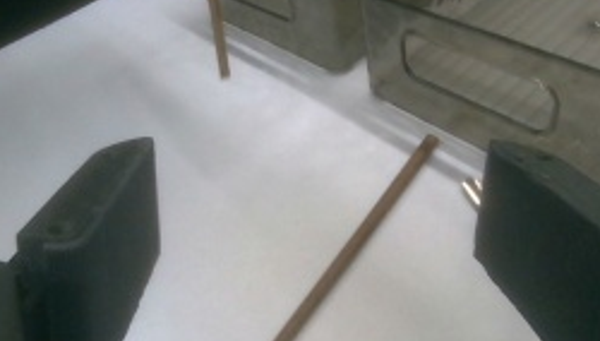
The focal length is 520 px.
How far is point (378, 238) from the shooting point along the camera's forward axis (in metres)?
0.260

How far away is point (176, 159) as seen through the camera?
1.054ft

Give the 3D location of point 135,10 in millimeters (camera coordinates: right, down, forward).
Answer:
(-150, -146, 459)

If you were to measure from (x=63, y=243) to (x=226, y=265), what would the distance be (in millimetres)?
204

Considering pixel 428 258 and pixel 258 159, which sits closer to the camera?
pixel 428 258

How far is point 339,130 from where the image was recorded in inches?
12.35

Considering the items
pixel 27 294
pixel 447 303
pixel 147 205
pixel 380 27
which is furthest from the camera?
pixel 380 27

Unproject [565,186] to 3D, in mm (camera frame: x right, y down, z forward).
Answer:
(41, 2, 83)

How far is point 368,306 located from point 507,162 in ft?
0.518

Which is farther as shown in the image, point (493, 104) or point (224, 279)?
point (493, 104)

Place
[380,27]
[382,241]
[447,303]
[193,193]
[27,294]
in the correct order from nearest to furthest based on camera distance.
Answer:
[27,294] → [447,303] → [382,241] → [380,27] → [193,193]

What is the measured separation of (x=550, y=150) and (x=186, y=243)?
185 millimetres

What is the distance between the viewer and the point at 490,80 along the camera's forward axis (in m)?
0.306

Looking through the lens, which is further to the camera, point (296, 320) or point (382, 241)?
point (382, 241)

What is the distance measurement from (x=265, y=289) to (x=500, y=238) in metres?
0.169

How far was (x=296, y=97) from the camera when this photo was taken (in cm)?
34.1

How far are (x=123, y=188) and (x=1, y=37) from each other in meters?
1.305

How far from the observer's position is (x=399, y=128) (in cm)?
30.6

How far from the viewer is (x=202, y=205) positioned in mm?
293

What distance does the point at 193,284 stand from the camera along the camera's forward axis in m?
0.260

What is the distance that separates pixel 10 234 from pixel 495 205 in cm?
29.4

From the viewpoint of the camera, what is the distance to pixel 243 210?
28.6cm

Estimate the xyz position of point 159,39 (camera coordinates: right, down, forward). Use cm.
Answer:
(-11.6, -10.8, 41.9)
